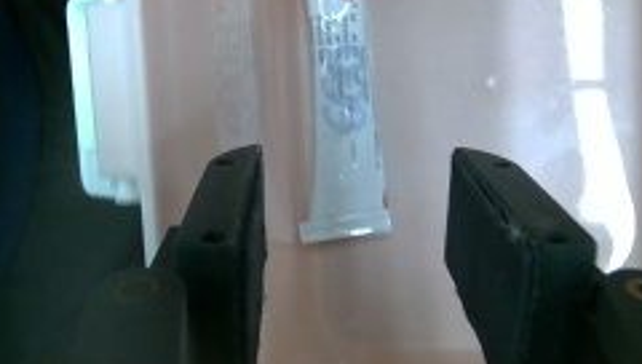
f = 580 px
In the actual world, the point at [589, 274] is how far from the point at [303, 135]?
154 millimeters.
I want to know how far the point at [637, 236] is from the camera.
212 millimeters.
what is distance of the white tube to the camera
205 millimeters.
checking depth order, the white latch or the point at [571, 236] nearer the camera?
The point at [571, 236].
